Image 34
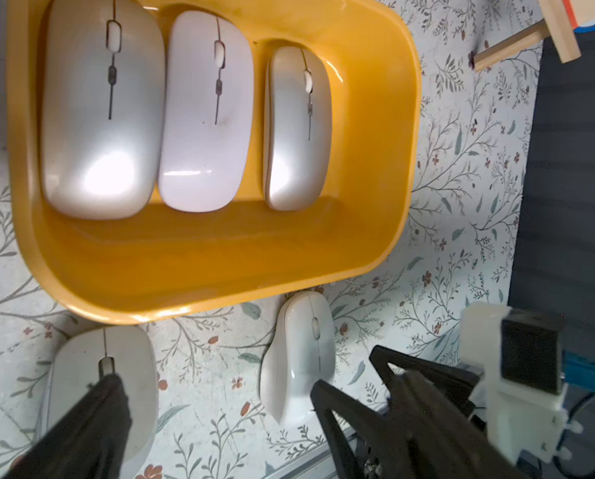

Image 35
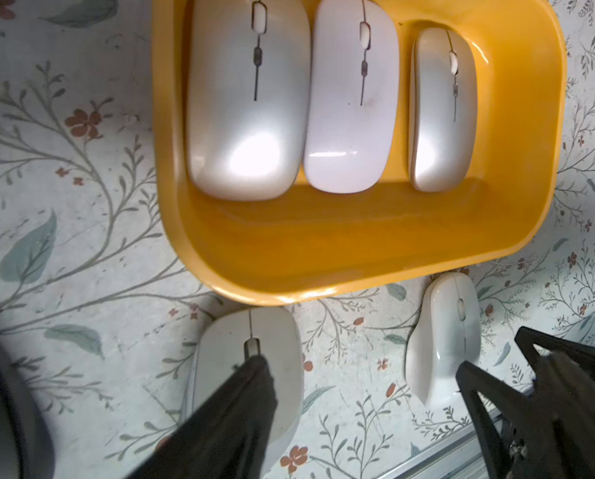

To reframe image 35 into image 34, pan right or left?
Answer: right
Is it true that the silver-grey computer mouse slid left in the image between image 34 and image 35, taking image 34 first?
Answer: no
